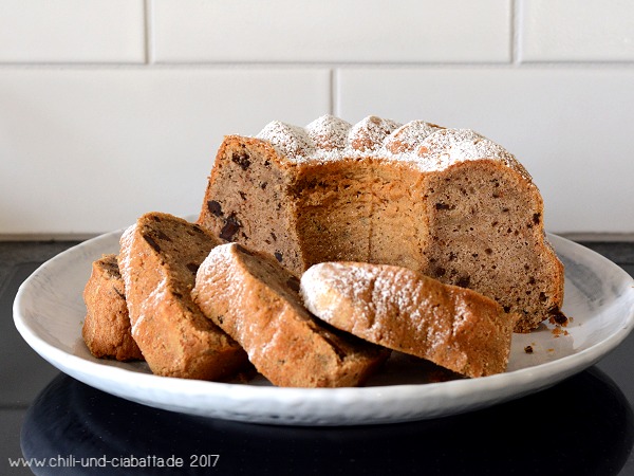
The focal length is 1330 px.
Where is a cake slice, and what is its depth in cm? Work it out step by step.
Position in the image: (411, 315)
Edge pixels: (301, 279), (508, 347)
Size in the image = √((508 − 301)² + (347 − 279)²) = 218 px
Actual size ≈ 10.5 cm
Depth = focal length × actual size / size in the image = 1330 × 10.5 / 218 = 64.1 cm
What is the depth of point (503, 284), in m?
0.766
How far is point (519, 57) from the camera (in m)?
0.924
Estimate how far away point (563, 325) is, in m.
0.754
